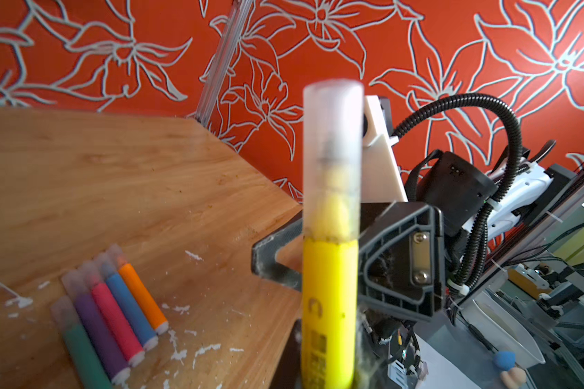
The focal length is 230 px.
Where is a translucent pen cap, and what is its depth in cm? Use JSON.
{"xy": [333, 98], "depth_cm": 5.4}
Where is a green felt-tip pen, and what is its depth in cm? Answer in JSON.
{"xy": [92, 375], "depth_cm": 21.6}
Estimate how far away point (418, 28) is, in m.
0.60
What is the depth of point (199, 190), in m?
0.51
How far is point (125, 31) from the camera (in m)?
0.52
